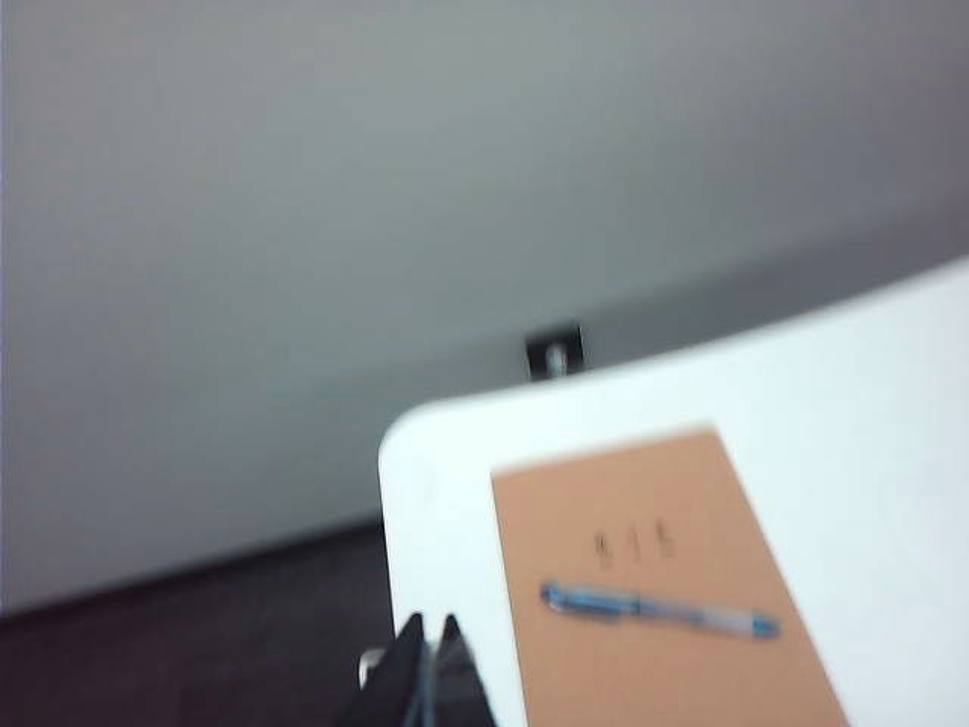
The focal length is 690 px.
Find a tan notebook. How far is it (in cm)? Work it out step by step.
Pixel: (654, 518)
Edges: (514, 617), (782, 577)
Span in pixels = sqrt((782 - 514)^2 + (617 - 577)^2) = 271 px
Physical span: about 17.9 cm
Distance = focal length * physical span / span in pixels = 690 * 17.9 / 271 = 45.6 cm
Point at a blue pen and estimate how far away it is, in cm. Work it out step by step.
Pixel: (577, 599)
Edges: (541, 594), (778, 628)
Span in pixels = sqrt((778 - 541)^2 + (628 - 594)^2) = 239 px
Physical span: about 15.1 cm
Distance = focal length * physical span / span in pixels = 690 * 15.1 / 239 = 43.6 cm
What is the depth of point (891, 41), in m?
0.813
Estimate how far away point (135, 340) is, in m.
0.909
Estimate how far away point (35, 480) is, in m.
1.072
